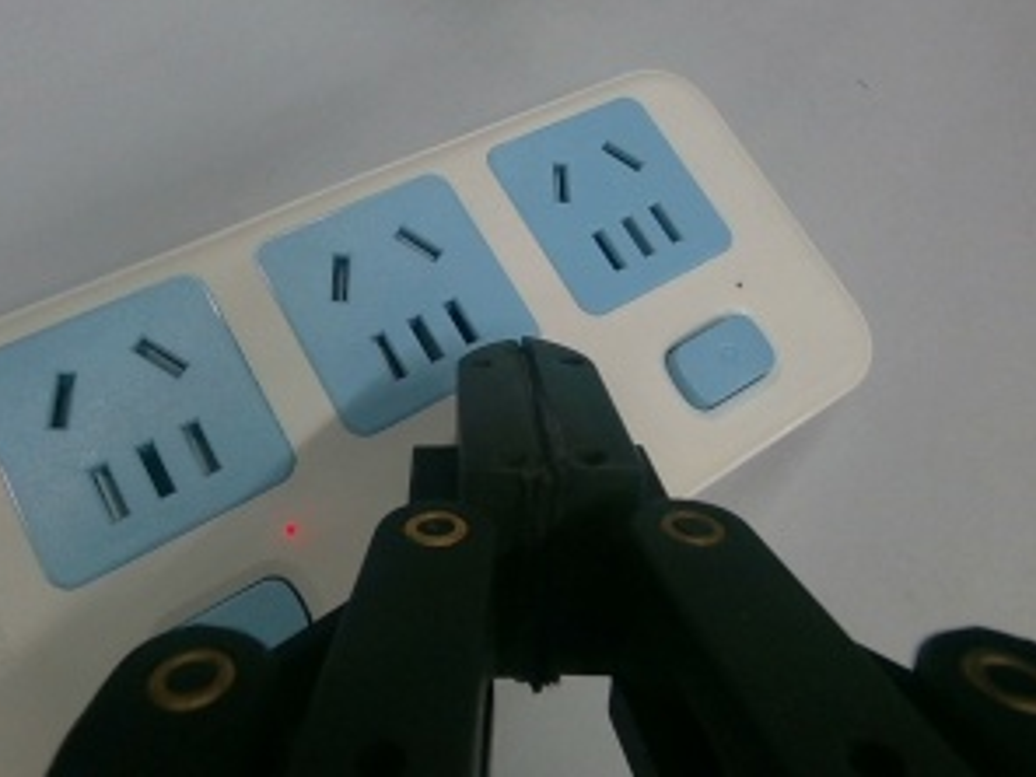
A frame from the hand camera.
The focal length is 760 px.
After rotating the image a quarter turn to the left, would the strip sit above or below the blue switch?
[A] below [B] above
A

Suppose the frame gets spun around a half turn. Would the strip then be to the left or right of the blue switch?
[A] left [B] right
B

